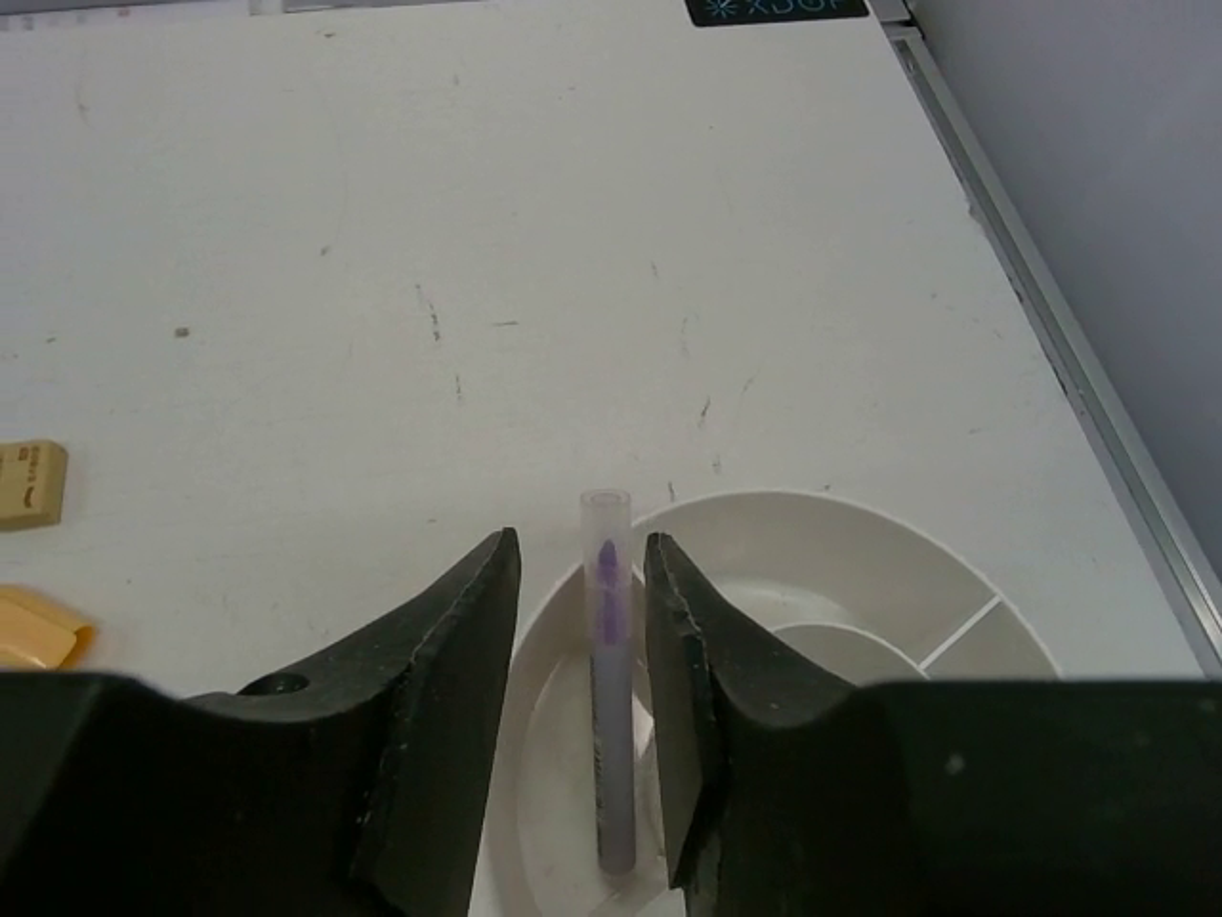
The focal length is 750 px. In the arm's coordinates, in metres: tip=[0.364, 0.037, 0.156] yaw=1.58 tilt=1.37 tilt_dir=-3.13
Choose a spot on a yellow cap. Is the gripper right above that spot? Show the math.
Yellow cap: at (44, 635)
Where the gripper would land: (583, 620)
Error right in the image ≈ -0.188 m
Error up in the image ≈ 0.012 m
Image right, in the arm's axes = (cos(yaw), sin(yaw)) = (cos(1.58), sin(1.58)) = (-0.009, 1.000)
Image up, in the arm's axes = (-sin(yaw), cos(yaw)) = (-1.000, -0.009)
Move = error right · image right + error up · image up = -0.188 · (-0.009, 1.000) + 0.012 · (-1.000, -0.009) = (-0.010, -0.188) m
Goal = tip + move = (0.364, 0.037) + (-0.010, -0.188) = (0.354, -0.151) m
Length of the move = √((-0.010)² + (-0.188)²) = 0.188 m
Lined up (within 0.02 m)? 0.188 ≥ 0.02, so no
